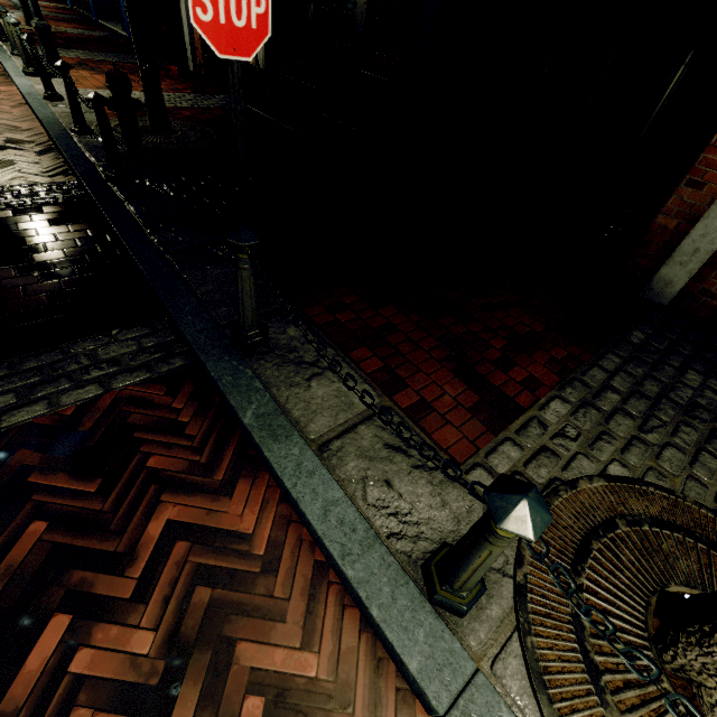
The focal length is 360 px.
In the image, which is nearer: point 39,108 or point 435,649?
point 435,649

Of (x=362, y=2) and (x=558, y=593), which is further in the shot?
(x=362, y=2)

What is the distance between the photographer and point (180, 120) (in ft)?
21.6

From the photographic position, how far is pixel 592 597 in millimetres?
1738

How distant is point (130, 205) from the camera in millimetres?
3943

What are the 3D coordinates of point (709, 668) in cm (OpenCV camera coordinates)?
(142, 126, 145)

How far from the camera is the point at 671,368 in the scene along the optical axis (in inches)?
128

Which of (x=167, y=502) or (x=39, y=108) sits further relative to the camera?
(x=39, y=108)

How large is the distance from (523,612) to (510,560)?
0.22 metres

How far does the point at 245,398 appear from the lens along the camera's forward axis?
7.50 ft

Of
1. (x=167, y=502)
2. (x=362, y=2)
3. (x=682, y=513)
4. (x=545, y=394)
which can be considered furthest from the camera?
(x=362, y=2)

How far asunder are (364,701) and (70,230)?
457cm

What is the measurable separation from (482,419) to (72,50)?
14612 mm

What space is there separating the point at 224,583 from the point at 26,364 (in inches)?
79.3

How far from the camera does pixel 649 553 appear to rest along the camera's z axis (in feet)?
6.37

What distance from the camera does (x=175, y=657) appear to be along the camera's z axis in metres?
1.48

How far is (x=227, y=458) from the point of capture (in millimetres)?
2137

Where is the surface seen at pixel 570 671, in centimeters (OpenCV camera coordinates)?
(90, 132, 152)

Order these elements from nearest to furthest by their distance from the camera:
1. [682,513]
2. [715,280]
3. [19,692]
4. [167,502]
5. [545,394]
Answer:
[19,692] < [167,502] < [682,513] < [545,394] < [715,280]

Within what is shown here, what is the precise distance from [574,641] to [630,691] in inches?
9.4

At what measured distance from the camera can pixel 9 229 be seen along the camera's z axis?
11.5 feet

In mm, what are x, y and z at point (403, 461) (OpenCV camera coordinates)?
(271, 612, 2141)

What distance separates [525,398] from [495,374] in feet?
0.93
